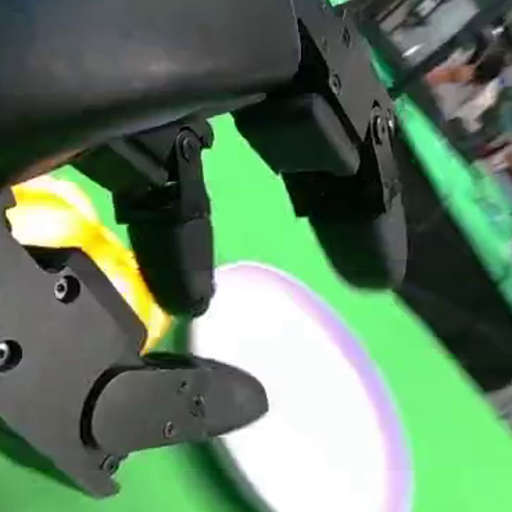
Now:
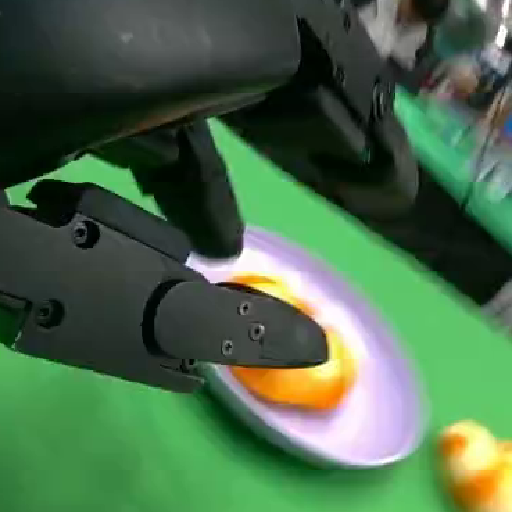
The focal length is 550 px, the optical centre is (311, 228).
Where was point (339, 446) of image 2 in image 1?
out of view
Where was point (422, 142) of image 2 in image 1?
[466, 209]
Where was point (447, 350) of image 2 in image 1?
[447, 436]
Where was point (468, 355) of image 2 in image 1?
[467, 447]
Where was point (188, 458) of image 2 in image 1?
[154, 501]
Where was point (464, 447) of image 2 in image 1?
out of view
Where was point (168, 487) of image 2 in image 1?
out of view
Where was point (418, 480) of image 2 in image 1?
out of view
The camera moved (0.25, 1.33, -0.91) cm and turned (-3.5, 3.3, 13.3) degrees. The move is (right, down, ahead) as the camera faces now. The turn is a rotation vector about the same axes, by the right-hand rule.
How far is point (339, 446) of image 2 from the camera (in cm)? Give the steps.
In image 1: out of view, so can't triangulate
Depth by eye: about 31.2 cm
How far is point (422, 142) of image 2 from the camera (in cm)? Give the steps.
In image 1: (466, 209)
Lens distortion: small
Corrected for the turn = (466, 209) rotated by (3.5, -3.3, -13.3) degrees = (421, 145)
Disparity in y = 145 - 142 = 3 px, too small to triangulate
Depth by eye: about 104.8 cm
